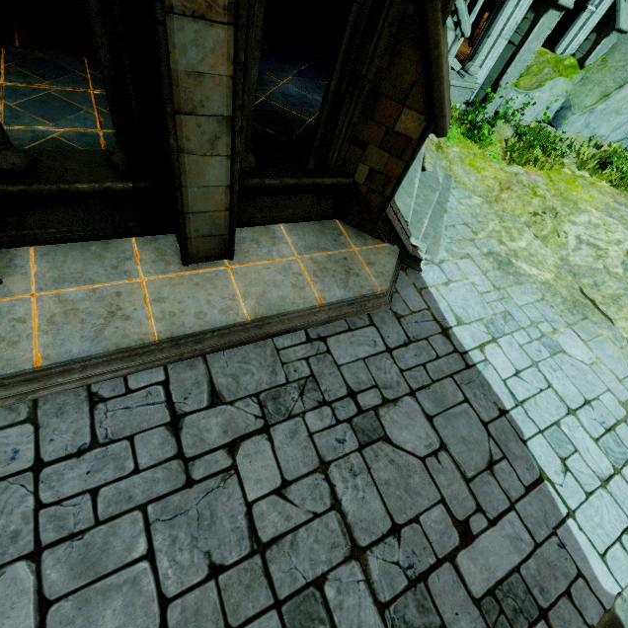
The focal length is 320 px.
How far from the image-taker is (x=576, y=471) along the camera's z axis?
4630mm

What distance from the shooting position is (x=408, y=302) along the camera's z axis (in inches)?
221

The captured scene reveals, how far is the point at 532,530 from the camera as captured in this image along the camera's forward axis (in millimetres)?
3991

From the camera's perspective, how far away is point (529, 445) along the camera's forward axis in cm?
466

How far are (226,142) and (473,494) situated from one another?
514 cm

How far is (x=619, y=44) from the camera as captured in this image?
373 inches

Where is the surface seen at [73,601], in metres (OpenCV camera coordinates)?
(-2.00, 2.39, 2.62)

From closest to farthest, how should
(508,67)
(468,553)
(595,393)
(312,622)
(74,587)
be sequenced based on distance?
(74,587)
(312,622)
(468,553)
(595,393)
(508,67)

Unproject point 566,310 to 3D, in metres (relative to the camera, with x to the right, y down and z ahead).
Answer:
(5.41, -0.07, 6.78)

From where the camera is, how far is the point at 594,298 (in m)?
7.31

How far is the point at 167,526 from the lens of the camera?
3.05 meters

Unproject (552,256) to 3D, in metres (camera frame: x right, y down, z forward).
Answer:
(5.94, -1.44, 7.88)

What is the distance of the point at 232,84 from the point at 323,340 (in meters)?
3.22

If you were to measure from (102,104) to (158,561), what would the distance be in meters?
6.22

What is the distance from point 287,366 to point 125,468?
2.08 m

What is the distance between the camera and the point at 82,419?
131 inches

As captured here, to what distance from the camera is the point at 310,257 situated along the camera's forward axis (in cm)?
515

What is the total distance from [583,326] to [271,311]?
6.66 m

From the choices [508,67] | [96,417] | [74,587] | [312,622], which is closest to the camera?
[74,587]

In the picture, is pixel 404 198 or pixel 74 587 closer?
pixel 74 587

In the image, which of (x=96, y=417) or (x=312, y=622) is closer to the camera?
(x=312, y=622)

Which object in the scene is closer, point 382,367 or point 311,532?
point 311,532

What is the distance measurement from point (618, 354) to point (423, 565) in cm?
613
